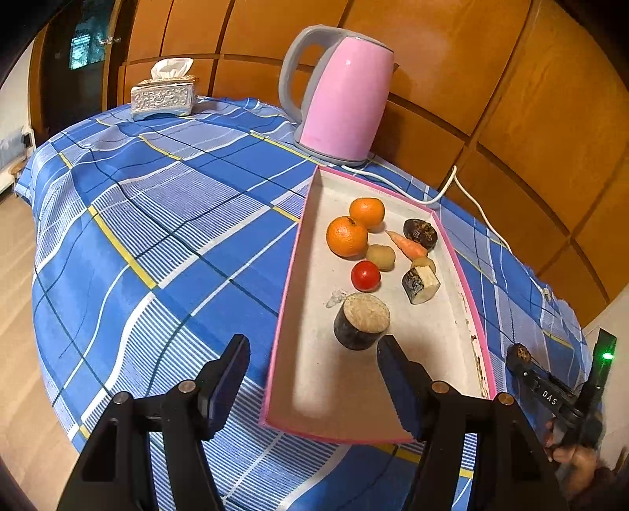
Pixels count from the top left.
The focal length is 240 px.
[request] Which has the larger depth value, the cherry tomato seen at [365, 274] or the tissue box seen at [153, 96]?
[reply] the tissue box
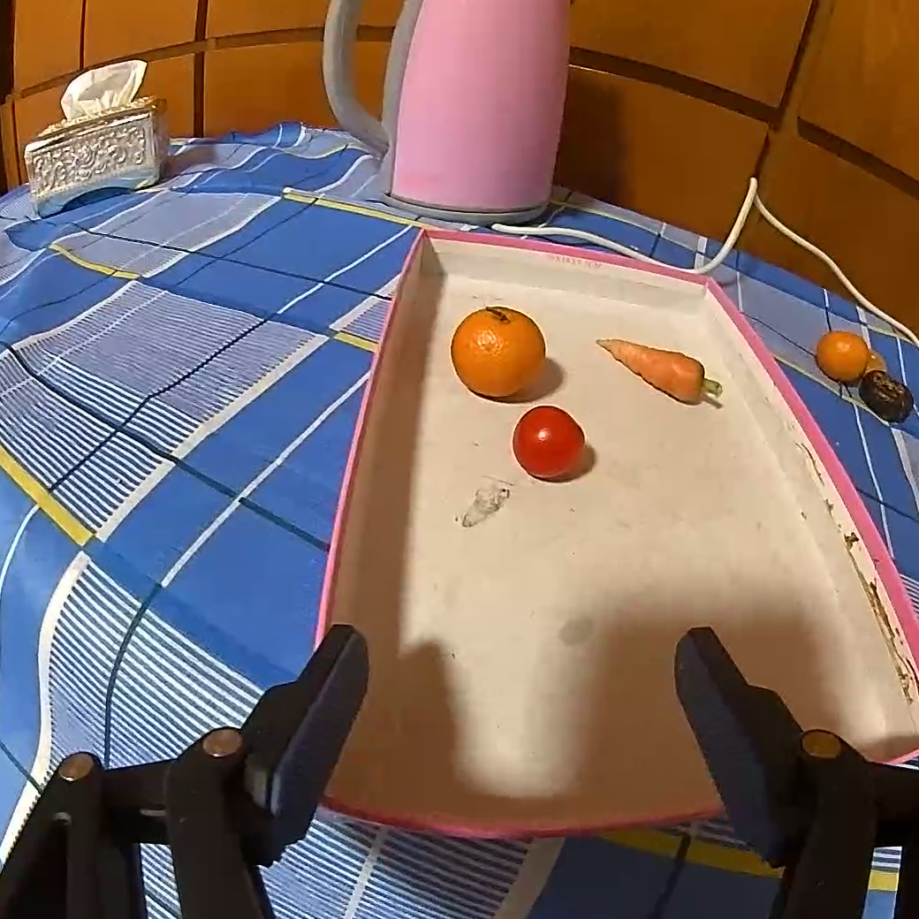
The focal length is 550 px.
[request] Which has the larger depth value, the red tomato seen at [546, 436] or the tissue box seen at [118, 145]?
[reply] the tissue box
